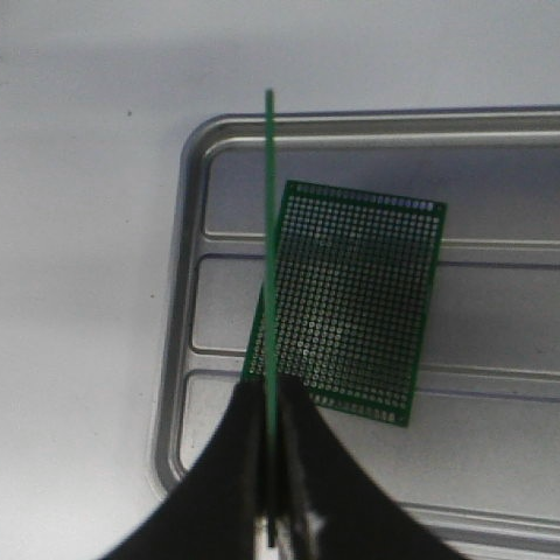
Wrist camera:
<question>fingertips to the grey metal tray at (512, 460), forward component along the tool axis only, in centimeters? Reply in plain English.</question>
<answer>Along where the gripper points, the separation between its tips and the grey metal tray at (512, 460) is 5.5 cm.</answer>
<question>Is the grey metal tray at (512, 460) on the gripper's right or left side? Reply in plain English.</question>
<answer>The grey metal tray at (512, 460) lies to the gripper's right.</answer>
